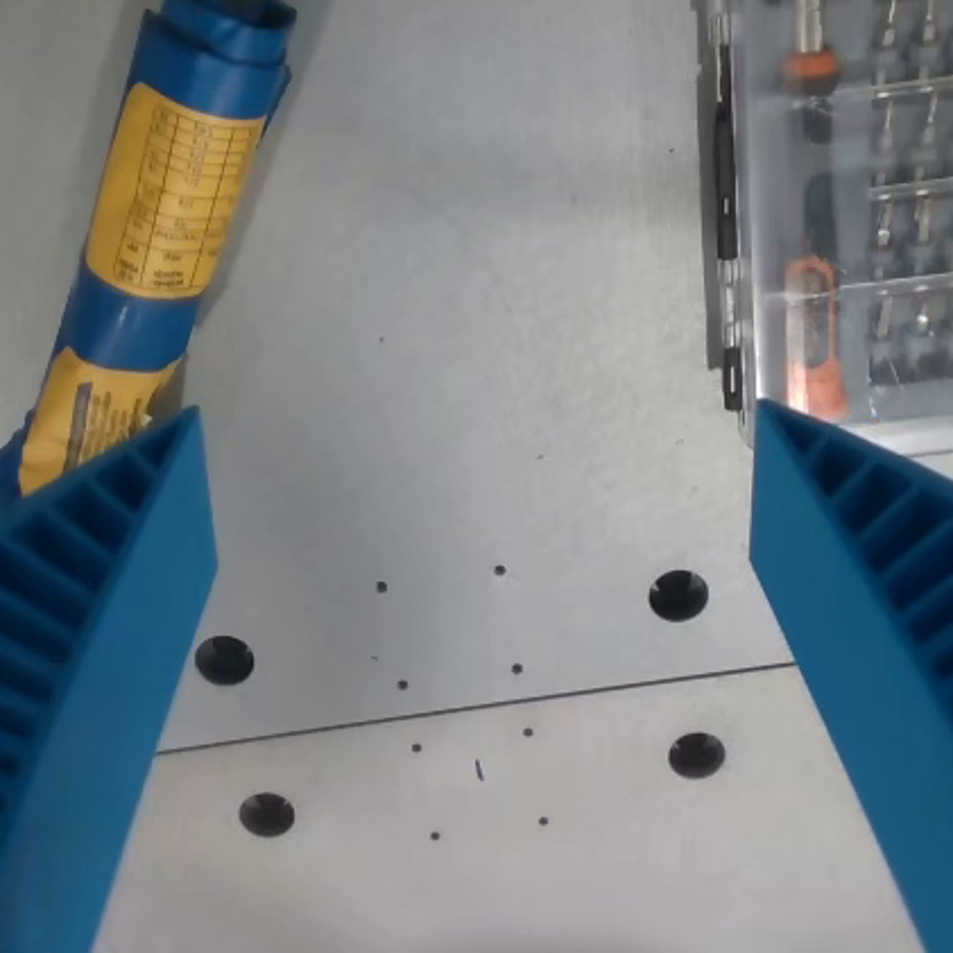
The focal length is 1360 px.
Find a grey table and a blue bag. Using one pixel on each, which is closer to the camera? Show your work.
Grey table: pixel (485, 275), depth: about 37.3 cm
Blue bag: pixel (168, 209), depth: about 32.6 cm
Comparison: 32.6 < 37.3
Closer to the camera: blue bag
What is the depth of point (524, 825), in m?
0.457
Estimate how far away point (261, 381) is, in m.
0.386
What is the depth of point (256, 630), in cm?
42.2
